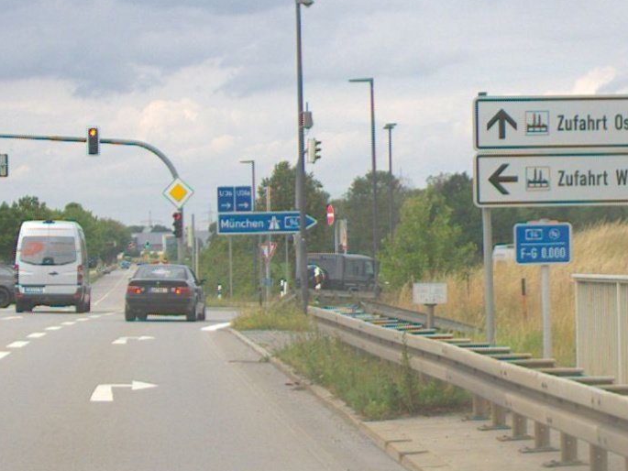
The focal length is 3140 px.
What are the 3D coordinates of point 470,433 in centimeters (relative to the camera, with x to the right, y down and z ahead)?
(124, 156, 2489)

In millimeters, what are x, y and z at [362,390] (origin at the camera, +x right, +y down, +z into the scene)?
(479, 1531, 31118)

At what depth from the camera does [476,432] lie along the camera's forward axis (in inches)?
990

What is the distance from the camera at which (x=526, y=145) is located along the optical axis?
2908 centimetres

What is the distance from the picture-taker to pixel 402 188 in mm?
29132

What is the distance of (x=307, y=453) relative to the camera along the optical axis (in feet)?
78.9

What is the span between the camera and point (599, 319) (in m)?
25.5

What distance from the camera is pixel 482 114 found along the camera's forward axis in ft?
95.6

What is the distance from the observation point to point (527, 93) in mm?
27063

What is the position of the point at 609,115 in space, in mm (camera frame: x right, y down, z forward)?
(2716, -1098, 29132)

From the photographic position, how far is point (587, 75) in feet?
97.0

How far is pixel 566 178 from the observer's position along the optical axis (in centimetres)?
2904
